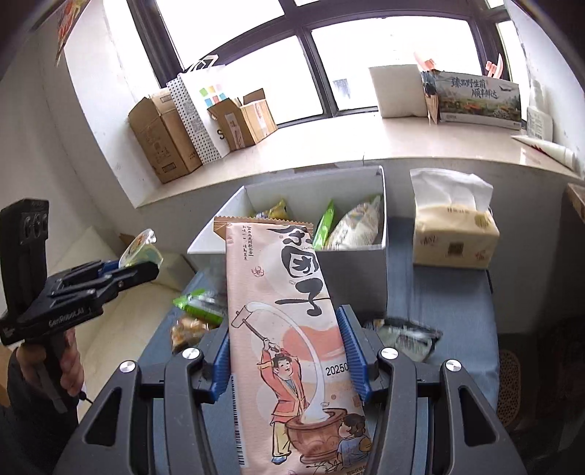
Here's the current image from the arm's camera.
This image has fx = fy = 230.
Range to the beige soft tissue pack at (455, 238)? Tell me briefly.
Answer:
24.5 centimeters or so.
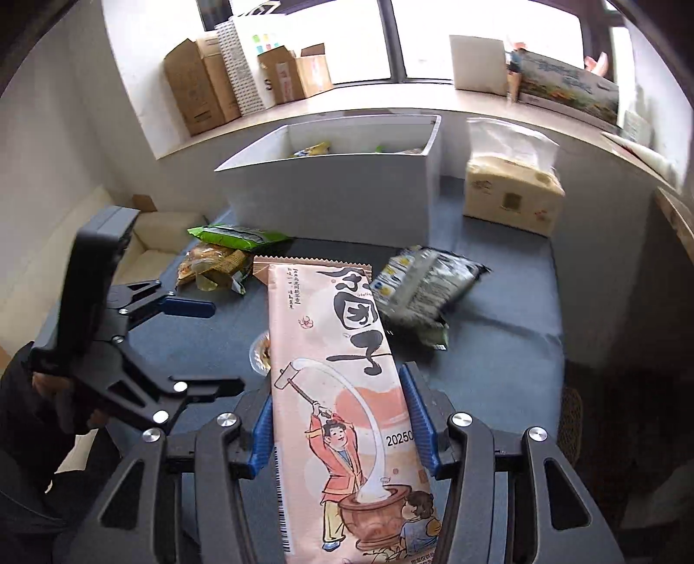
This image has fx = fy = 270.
Range to the long pink snack pack at (343, 391)? Tell me briefly.
Answer:
9.8 centimeters or so.
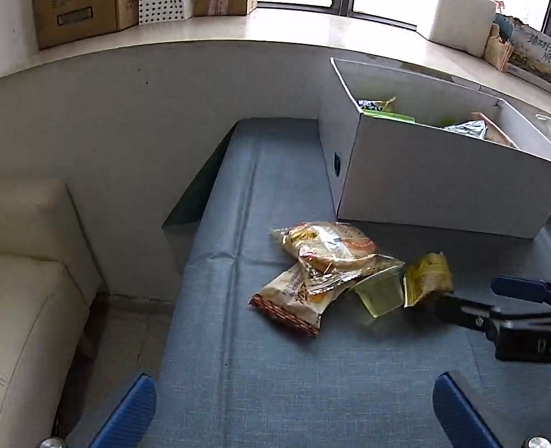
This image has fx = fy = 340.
Range to the windowsill at (281, 25)? Tell me briefly.
Answer:
57.1 centimeters or so.
